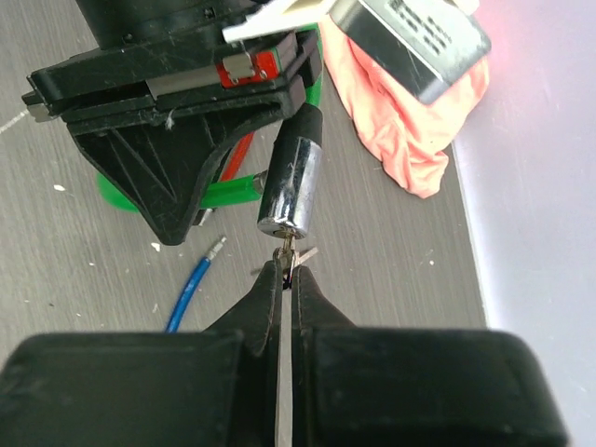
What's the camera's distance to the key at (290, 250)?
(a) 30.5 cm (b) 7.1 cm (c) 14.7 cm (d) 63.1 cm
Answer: (c) 14.7 cm
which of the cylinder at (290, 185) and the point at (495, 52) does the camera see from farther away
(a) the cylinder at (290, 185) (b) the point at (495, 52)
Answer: (b) the point at (495, 52)
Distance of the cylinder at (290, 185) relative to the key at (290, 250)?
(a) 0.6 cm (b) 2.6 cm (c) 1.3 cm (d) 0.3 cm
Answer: (b) 2.6 cm
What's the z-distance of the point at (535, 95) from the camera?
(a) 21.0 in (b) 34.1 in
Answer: (a) 21.0 in
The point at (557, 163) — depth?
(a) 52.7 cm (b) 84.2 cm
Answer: (a) 52.7 cm
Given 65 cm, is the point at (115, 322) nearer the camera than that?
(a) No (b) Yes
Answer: (b) Yes
